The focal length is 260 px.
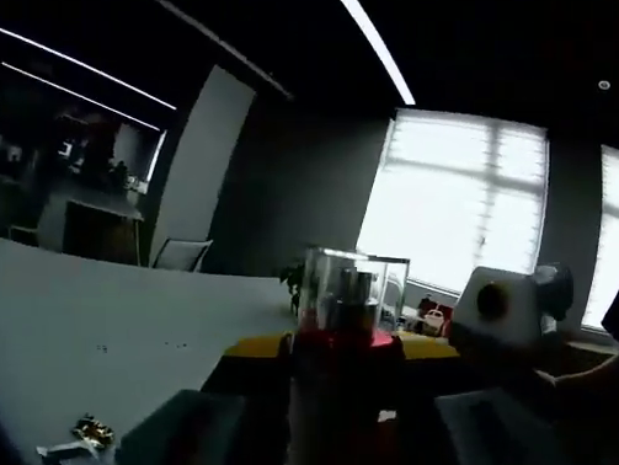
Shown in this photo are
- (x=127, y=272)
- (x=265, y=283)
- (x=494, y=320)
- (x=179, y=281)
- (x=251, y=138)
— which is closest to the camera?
(x=494, y=320)

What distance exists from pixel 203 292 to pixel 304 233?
207.8 cm

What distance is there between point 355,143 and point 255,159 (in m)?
1.550

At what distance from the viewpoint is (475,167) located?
2118 millimetres

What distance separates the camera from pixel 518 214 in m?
1.808

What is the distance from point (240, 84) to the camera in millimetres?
2821

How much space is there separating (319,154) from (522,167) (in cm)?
235.5

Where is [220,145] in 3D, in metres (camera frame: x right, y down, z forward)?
(-1.101, -1.029, 2.910)

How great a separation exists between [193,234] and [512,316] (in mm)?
3237

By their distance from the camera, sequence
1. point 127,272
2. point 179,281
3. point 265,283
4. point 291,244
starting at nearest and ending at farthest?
point 127,272, point 179,281, point 265,283, point 291,244

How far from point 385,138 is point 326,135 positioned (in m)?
0.791

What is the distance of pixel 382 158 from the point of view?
2.694 meters

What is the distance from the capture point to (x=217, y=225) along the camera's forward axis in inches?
151.50

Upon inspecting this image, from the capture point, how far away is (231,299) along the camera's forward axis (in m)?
1.069

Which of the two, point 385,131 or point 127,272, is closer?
point 127,272

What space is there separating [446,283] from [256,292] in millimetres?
1770

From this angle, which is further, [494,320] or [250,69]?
[250,69]

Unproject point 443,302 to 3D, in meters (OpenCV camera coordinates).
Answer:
(1.214, 0.662, 2.103)

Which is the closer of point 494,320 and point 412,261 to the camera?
point 494,320

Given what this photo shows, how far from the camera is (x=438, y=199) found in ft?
7.593

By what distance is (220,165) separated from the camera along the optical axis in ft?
9.854

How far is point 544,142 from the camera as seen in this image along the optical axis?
166.2 centimetres

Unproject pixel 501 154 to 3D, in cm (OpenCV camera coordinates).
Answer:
(187.6, -75.9, 195.9)
